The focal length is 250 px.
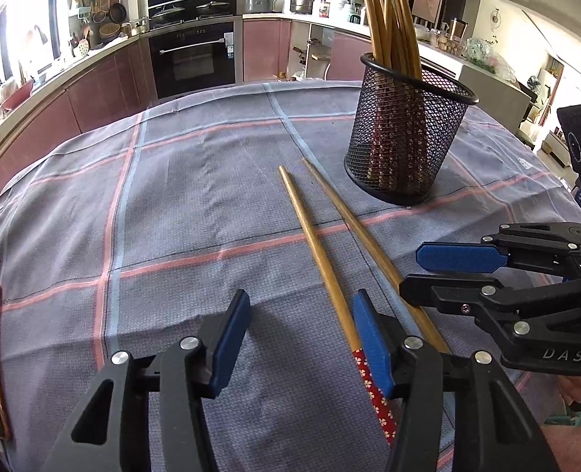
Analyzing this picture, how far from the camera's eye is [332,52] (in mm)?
1072

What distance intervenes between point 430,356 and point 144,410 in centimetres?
9.5

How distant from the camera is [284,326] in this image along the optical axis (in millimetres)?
121

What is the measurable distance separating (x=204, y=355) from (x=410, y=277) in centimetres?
10.2

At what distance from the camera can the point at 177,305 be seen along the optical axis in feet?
0.400

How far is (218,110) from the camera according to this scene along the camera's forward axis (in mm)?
251

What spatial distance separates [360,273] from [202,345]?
9.8 centimetres

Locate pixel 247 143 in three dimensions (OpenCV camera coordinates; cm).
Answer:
(-4.0, -8.4, 21.5)

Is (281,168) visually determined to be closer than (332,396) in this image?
No

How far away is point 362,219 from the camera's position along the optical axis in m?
0.168

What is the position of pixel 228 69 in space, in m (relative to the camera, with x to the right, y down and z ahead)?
(-0.584, -1.507, 1.833)

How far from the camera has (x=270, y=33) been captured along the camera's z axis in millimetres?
1637

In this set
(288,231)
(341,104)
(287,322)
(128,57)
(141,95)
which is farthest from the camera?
(141,95)

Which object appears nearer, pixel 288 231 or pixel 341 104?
pixel 288 231

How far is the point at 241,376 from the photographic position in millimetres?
103

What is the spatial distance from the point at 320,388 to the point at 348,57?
1.294m

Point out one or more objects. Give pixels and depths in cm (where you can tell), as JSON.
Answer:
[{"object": "tablecloth", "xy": [187, 182], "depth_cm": 18.1}, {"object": "black mesh holder", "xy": [408, 142]}]

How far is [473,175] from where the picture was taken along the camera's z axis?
0.211 m
